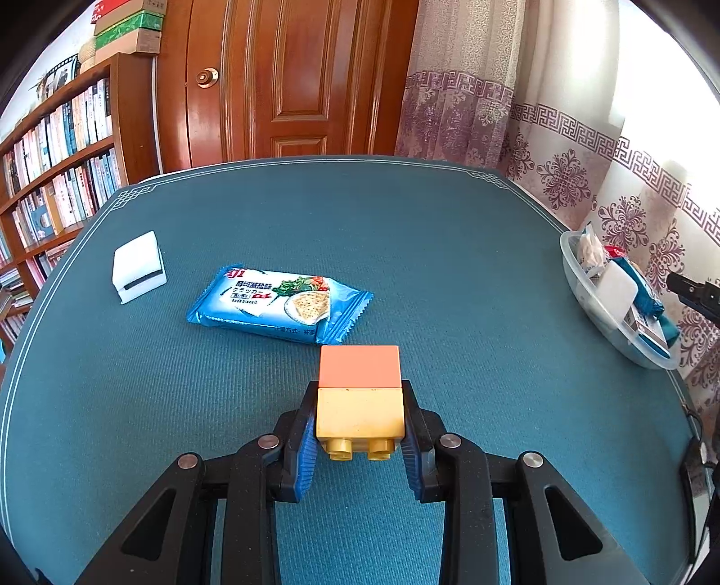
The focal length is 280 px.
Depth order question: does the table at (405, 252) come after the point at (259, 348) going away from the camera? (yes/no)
Yes.
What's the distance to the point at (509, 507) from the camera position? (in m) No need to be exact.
0.06 m.
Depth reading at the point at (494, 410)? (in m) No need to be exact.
0.15 m.
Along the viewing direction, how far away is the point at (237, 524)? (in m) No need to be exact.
0.05 m.
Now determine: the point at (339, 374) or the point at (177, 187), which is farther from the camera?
The point at (177, 187).
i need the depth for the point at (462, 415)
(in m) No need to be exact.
0.15 m.
